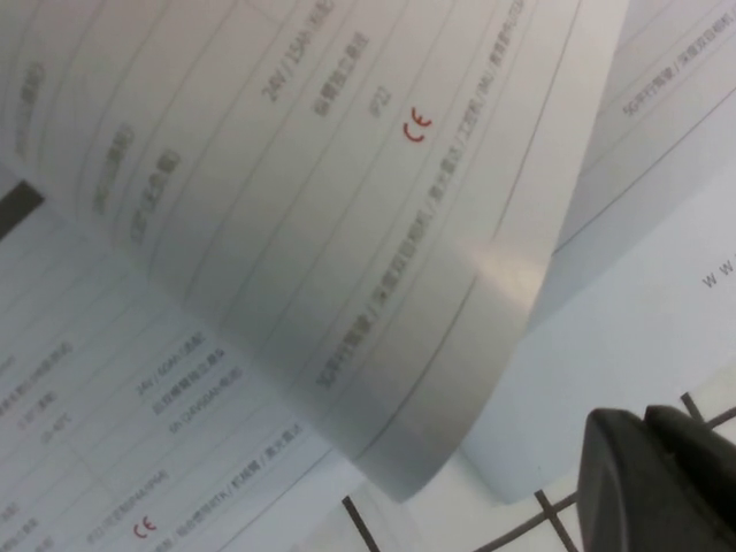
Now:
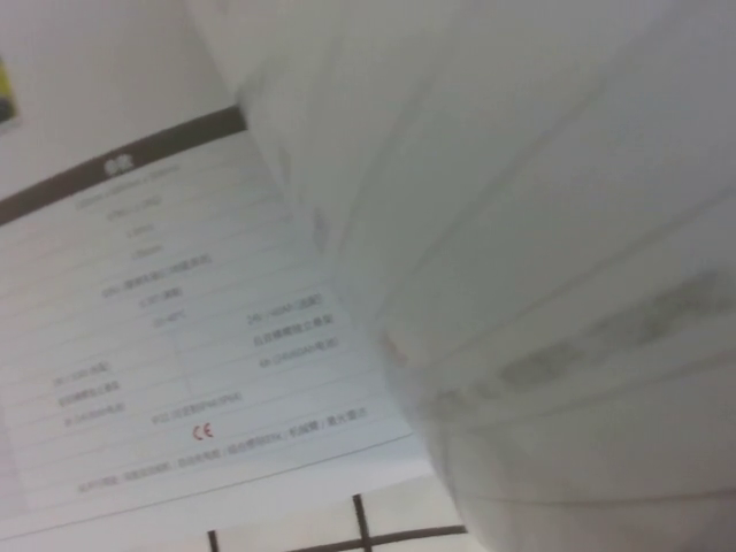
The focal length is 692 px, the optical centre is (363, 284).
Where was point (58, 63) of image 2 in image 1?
out of view
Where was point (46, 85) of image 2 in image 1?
out of view
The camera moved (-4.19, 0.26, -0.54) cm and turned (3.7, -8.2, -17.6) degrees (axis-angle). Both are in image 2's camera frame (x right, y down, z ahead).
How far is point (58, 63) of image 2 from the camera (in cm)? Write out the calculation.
Match in image 1: out of view, so can't triangulate
Depth: about 24.2 cm
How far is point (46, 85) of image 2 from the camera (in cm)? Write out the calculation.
Match in image 1: out of view, so can't triangulate
Depth: about 24.3 cm
